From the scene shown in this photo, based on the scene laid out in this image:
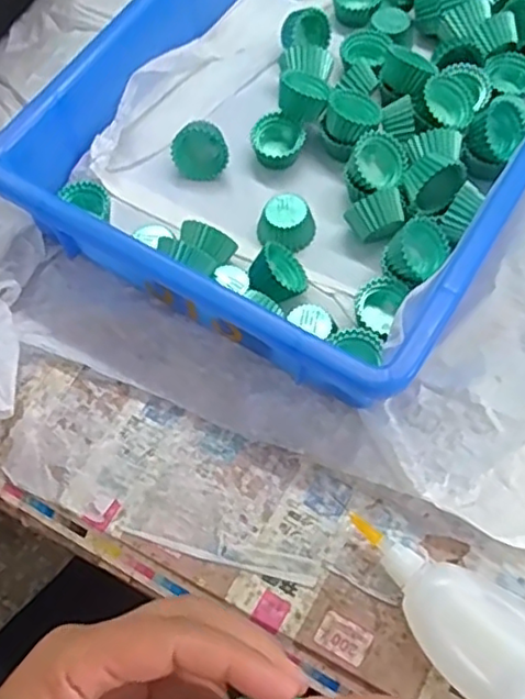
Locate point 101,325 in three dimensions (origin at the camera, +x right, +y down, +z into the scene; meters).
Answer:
(-0.089, -0.012, 0.379)

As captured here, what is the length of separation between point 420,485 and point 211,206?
0.207 m

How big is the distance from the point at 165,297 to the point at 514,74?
0.260 meters

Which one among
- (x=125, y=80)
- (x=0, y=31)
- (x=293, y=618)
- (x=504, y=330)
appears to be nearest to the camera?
(x=293, y=618)

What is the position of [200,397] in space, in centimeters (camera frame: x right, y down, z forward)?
(-3.3, 2.6, 36.1)

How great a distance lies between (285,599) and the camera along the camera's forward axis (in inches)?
12.42

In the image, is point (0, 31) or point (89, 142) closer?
point (89, 142)

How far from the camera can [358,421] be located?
1.160 feet

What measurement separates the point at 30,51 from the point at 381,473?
36.2 centimetres

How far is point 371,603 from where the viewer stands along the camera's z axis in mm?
314

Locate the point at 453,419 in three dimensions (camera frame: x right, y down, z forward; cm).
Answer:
(9.7, 3.6, 35.3)

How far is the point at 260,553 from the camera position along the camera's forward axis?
12.76 inches

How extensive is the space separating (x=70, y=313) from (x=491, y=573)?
0.842ft

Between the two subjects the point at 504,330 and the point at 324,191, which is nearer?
the point at 504,330

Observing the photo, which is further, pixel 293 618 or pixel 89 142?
pixel 89 142

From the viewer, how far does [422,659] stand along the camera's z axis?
0.303 metres

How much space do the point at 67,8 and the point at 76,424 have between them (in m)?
0.299

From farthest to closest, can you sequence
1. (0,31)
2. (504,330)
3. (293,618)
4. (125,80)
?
(0,31)
(125,80)
(504,330)
(293,618)

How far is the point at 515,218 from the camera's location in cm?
39.4

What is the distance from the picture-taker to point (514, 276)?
0.385 m

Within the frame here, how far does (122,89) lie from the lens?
412 millimetres

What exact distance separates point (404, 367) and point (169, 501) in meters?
0.132

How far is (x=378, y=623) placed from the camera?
310 mm
